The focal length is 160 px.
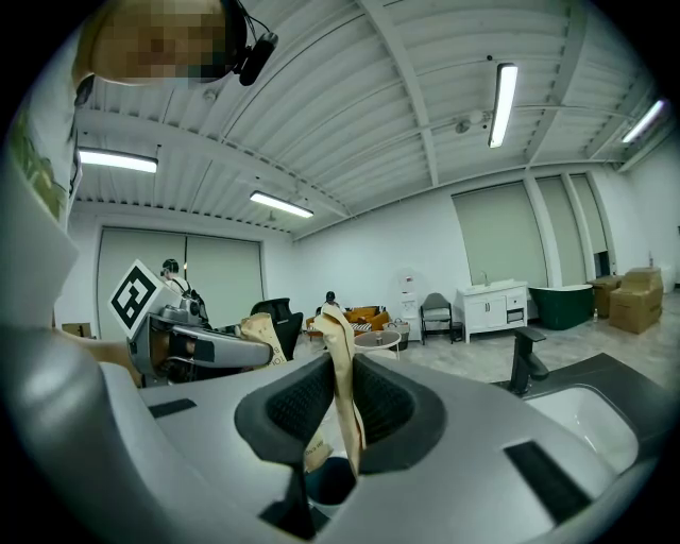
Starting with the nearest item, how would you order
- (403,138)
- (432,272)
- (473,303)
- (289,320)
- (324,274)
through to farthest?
(289,320) → (403,138) → (473,303) → (432,272) → (324,274)

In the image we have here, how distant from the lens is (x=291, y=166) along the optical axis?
83.49 inches

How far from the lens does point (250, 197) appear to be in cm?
207.0

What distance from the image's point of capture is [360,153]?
2.04 metres

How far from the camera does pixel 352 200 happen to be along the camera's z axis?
3.40m

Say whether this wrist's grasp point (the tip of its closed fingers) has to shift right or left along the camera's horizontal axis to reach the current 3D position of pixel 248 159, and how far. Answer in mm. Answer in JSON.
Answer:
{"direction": "left", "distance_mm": 1270}

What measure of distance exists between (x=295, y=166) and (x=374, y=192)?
1.75 m

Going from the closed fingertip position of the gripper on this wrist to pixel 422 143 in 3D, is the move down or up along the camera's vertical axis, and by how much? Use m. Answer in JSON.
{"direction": "up", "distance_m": 2.031}

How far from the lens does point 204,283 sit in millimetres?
2864

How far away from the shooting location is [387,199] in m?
3.18

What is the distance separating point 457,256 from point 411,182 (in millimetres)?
1741

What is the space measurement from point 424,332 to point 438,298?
0.70m

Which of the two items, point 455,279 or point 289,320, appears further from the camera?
point 455,279

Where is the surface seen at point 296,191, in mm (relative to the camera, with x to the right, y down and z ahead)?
(-776, -1409, 2480)

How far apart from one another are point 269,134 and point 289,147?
1.067 ft

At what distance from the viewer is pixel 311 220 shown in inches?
163.75

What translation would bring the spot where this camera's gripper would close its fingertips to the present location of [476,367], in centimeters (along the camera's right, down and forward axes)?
(162.6, 106.0, 136.1)

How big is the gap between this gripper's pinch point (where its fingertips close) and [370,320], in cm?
306.5

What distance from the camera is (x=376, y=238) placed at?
355.3cm

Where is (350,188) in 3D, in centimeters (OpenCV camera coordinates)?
(13.8, -172.0, 296.0)

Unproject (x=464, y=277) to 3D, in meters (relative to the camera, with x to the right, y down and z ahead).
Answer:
(2.256, 0.043, 2.582)

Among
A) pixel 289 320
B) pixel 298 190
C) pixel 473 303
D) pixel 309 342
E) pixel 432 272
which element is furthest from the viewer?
pixel 309 342

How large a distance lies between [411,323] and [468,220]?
228.8 centimetres

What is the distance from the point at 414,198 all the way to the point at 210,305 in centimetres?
499.3

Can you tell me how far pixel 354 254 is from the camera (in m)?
3.84

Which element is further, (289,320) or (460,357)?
(460,357)
